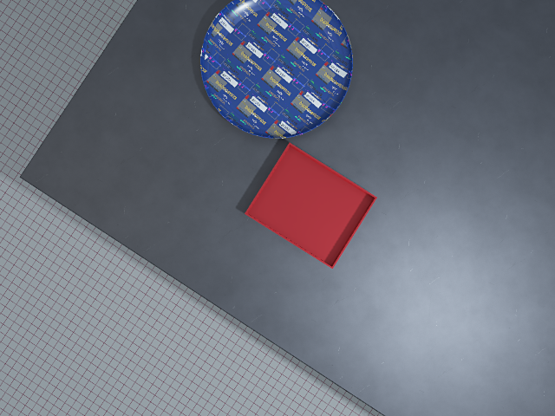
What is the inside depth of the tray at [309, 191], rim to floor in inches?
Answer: 1.0
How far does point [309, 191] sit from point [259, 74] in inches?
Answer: 8.6
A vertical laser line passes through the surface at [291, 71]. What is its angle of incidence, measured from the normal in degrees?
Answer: 0
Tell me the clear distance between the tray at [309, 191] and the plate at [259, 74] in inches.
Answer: 0.3
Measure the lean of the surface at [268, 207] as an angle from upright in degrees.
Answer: 90
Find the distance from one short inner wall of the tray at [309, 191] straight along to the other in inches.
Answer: 6.6
